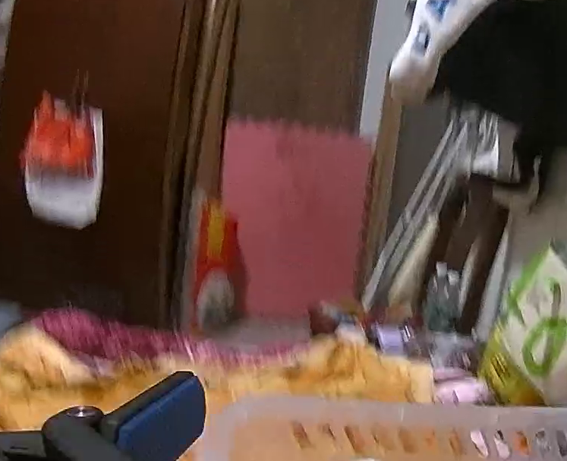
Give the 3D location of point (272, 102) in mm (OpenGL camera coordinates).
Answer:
(-68, 635, -2798)

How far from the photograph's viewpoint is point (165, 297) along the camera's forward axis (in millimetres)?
2449

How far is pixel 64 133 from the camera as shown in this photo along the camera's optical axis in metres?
2.178

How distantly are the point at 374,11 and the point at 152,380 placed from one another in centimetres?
232.4

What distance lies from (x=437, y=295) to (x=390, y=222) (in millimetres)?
997

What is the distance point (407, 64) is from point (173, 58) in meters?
1.339

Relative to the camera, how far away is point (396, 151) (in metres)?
2.820

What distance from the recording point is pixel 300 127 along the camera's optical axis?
2.753 m

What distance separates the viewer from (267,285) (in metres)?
2.811

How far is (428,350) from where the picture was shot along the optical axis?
139.9cm

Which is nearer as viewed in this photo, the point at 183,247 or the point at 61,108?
the point at 61,108

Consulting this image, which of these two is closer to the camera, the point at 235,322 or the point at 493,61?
the point at 493,61

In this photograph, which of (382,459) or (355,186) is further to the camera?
(355,186)

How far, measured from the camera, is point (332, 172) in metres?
2.794

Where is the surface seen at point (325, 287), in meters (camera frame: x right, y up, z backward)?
(0.209, -0.287, -2.849)

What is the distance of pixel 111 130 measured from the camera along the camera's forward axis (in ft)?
7.396

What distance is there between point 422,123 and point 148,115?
1.240 meters
